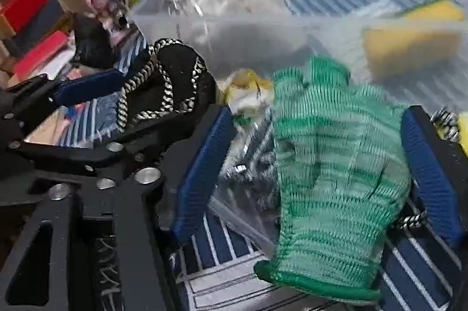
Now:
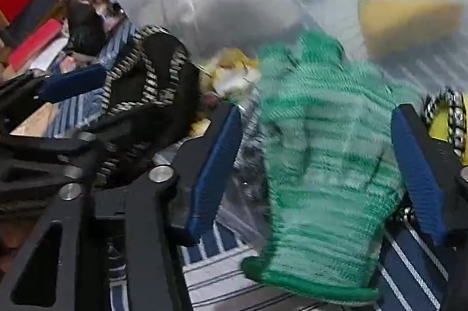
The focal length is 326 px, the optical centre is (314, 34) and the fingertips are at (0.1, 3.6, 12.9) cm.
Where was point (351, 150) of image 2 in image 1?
[356, 165]
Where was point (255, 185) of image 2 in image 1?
[268, 196]
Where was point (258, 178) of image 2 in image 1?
[271, 189]
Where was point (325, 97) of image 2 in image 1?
[333, 117]
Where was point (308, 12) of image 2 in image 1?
[316, 37]
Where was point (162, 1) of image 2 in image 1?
[177, 24]
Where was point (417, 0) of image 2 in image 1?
[417, 28]
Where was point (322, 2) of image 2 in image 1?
[329, 28]
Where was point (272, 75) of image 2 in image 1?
[285, 95]
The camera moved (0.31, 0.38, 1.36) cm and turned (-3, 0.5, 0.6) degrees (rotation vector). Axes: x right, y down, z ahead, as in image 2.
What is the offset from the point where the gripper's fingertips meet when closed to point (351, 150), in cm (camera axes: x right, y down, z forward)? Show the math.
Same point in image 1: (356, 165)
Lens distortion: small
Corrected for the turn = (356, 165) rotated by (3, -0.5, -0.6) degrees = (354, 145)
Shift in y = 145 - 150 = -5 px, too small to triangulate
Estimated depth ≈ 11.5 cm
Right of the camera ≈ 1.4 cm
Down from the camera ≈ 4.4 cm
From the fingertips = (right, down, depth) - fingertips = (1.4, 4.4, 11.5) - (0.1, 3.6, 12.9) = (1.3, 0.8, -1.4) cm
Between the fingers? yes
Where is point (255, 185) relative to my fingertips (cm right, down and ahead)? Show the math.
Same point in image 1: (268, 196)
Lens distortion: large, but it has little effect on this depth
Corrected for the turn = (268, 196) rotated by (3, -0.5, -0.6) degrees = (268, 176)
Shift in x = 268 - 255 = 13 px
Pixels from centre = 268 - 314 = -46 px
Depth = (focal length · move right - pixels from centre · move ahead) / shift = (326 · 0.31 - (-46) · 1.36) / 13 = (101.06 - (-62.56)) / 13 = 163.62 / 13 = 12.6 cm
Right of the camera ≈ -2.5 cm
Down from the camera ≈ 6.5 cm
From the fingertips = (right, down, depth) - fingertips = (-2.5, 6.5, 12.6) - (0.1, 3.6, 12.9) = (-2.6, 2.9, -0.3) cm
Between the fingers? no
